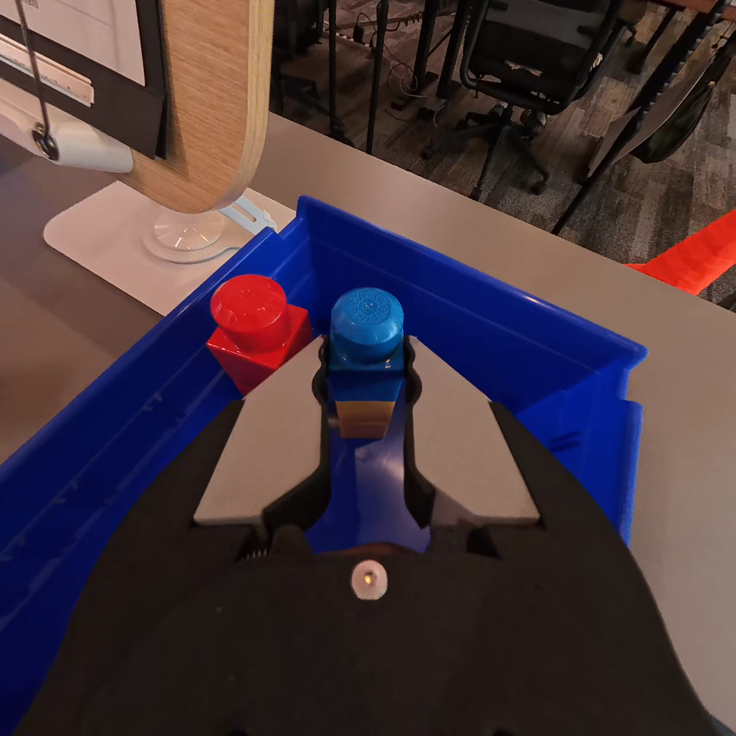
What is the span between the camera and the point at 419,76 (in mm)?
1925

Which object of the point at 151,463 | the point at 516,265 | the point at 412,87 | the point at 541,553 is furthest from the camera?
the point at 412,87

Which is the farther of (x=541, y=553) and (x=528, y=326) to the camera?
(x=528, y=326)

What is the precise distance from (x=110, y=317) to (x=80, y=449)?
6.86 inches

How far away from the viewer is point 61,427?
11.9cm

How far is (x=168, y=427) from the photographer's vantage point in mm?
167

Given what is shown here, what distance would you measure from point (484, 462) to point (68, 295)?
0.347 meters

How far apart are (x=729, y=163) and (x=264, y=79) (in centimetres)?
328.9

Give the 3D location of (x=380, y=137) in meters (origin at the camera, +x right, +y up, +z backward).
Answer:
(0.071, 1.316, -1.765)

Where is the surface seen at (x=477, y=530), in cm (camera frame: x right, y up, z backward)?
(2.2, -3.3, -6.2)

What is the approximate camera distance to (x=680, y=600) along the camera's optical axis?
19.8 cm

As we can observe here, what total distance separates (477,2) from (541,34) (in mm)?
267

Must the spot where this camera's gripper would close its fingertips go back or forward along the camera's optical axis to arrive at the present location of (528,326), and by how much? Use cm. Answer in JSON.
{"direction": "forward", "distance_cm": 2.8}

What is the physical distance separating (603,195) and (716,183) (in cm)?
84.2

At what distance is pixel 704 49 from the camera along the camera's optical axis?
2.672 metres

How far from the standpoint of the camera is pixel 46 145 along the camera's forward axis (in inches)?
4.57

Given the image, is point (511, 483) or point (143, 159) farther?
point (143, 159)

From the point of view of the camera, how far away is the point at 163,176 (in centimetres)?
12.6

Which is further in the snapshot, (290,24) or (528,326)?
(290,24)

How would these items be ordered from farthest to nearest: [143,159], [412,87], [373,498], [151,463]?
[412,87] > [373,498] > [151,463] > [143,159]

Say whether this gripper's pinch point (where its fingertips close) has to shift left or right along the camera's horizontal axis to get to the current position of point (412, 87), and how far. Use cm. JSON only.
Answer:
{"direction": "right", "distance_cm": 28.6}

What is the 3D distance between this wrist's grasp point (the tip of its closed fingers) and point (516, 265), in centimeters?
25.1

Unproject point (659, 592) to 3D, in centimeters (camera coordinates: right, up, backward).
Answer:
(18.8, -14.5, -20.0)

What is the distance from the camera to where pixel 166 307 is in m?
0.260

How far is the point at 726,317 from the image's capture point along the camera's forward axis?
1.031ft

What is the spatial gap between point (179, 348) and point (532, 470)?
6.18 inches

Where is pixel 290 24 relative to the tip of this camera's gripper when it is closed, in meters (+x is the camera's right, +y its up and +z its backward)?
(-0.298, 1.311, -1.040)
